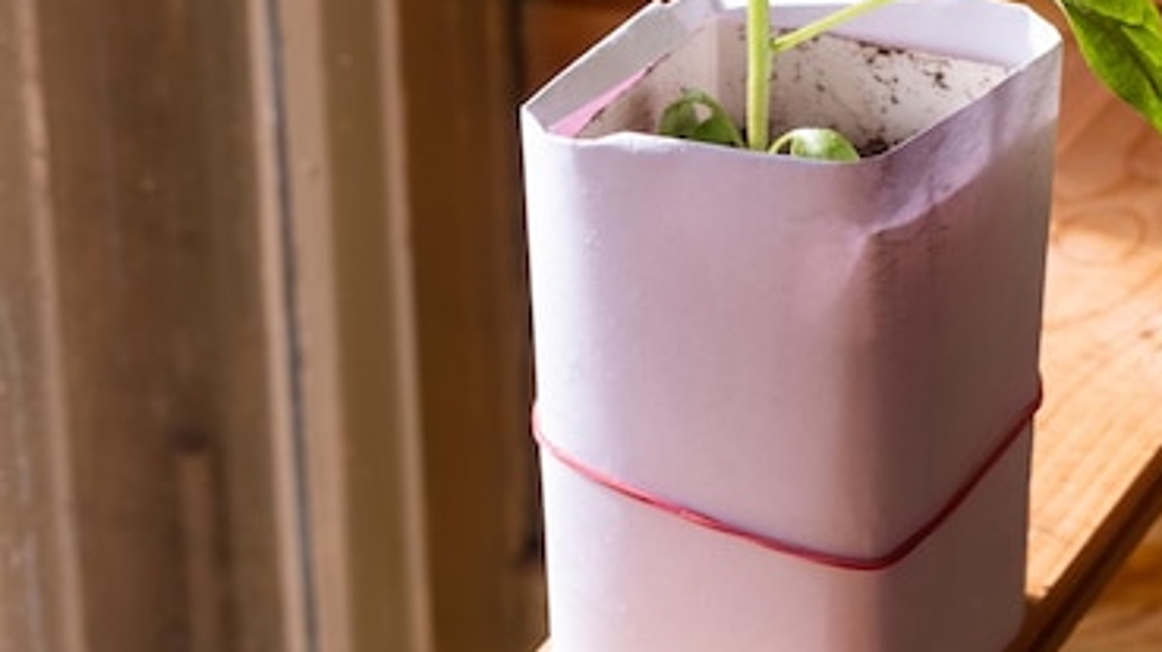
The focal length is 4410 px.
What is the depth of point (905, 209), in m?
0.600
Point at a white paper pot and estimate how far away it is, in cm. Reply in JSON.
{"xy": [788, 382], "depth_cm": 60.7}
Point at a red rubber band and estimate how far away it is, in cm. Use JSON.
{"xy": [791, 546], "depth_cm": 61.5}
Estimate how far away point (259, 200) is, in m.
0.881
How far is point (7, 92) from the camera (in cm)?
79.7
